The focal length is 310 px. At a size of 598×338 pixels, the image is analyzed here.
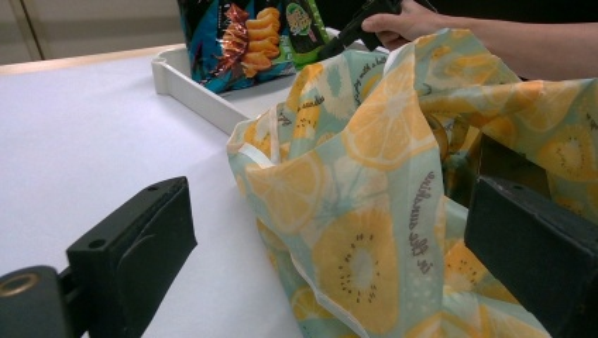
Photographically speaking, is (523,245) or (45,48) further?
(45,48)

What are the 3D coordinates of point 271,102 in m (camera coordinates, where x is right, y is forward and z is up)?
(-0.033, 0.366, 0.080)

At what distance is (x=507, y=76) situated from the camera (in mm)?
248

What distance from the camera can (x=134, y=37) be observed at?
141.7cm

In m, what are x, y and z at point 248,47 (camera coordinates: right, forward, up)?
(-0.055, 0.335, 0.134)

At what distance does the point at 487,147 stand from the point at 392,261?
0.618 feet

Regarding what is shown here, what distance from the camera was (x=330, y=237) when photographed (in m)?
0.133

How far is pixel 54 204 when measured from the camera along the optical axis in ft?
0.672

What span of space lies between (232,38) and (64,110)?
0.177 metres

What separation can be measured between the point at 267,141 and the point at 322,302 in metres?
0.105

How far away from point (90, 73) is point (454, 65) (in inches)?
14.96

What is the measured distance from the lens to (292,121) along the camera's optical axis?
0.642 feet

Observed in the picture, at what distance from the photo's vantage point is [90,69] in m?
0.360

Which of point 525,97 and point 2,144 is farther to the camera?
point 2,144

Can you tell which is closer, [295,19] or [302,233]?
[302,233]

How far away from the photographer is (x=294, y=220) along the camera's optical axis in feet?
0.470

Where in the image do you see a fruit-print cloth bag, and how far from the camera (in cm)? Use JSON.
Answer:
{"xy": [353, 211], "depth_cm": 12.7}

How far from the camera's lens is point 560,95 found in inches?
7.63
